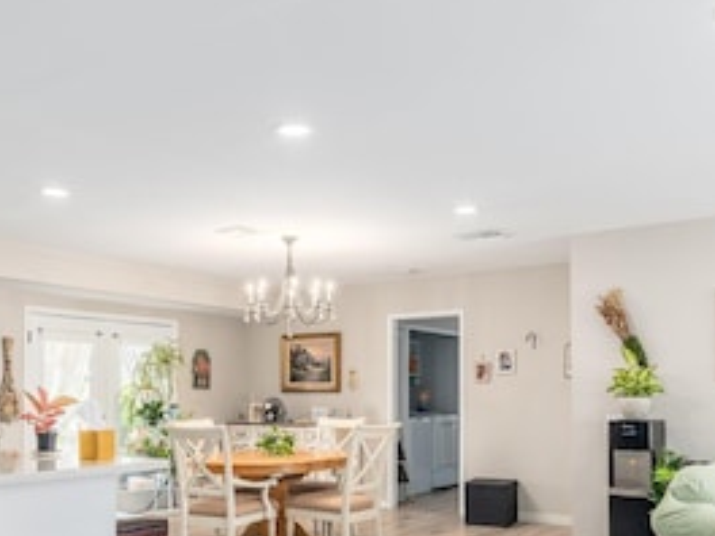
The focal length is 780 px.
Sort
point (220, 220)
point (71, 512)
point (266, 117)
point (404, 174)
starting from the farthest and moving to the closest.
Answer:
point (220, 220) > point (404, 174) > point (266, 117) > point (71, 512)

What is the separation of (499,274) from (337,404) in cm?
220

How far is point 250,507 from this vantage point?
504 centimetres

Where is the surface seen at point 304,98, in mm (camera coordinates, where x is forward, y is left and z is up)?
(3306, 222, 666)

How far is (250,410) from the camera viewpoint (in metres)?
8.46

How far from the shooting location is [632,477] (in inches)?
200

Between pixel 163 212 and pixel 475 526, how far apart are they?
3.93 m

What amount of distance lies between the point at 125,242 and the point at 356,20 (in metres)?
3.84

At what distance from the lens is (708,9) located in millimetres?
2644

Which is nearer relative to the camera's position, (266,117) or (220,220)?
(266,117)

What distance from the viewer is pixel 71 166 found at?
4162mm

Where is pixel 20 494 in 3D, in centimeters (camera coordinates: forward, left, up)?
(269, 123, -83)

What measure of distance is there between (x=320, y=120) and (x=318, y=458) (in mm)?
2635

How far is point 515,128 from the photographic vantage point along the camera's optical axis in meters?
3.69

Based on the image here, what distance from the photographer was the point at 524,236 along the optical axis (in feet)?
19.7

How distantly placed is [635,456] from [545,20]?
3.39 m

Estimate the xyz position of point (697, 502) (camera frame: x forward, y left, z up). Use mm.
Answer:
(3855, -1706, -1190)

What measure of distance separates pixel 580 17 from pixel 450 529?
5.05m

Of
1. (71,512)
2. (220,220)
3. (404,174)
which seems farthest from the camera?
(220,220)

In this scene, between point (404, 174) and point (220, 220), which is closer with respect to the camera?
point (404, 174)

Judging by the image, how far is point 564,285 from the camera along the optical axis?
7.15 metres

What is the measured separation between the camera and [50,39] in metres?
2.76
